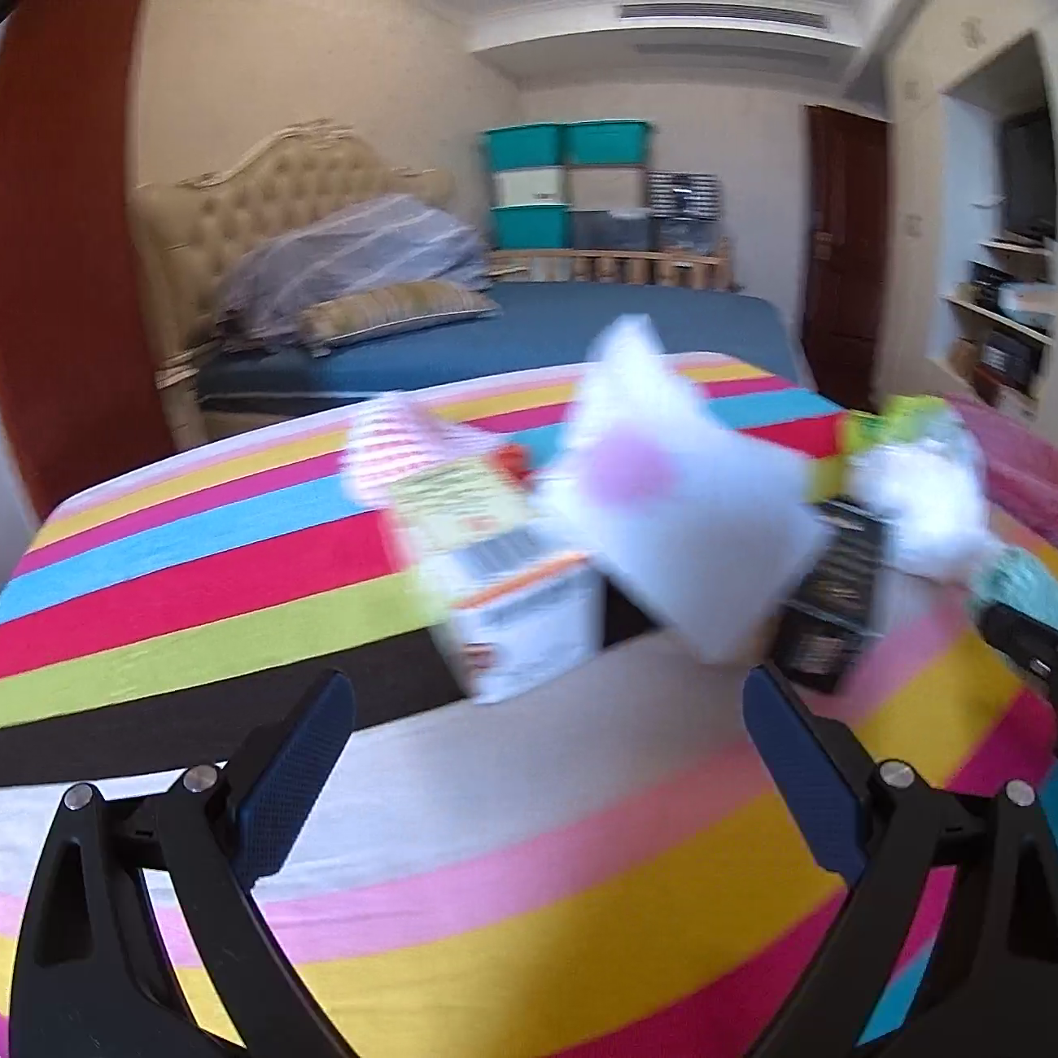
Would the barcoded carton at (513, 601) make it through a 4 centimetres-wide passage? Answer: Nope
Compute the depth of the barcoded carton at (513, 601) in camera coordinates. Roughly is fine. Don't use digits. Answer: Sixteen centimetres
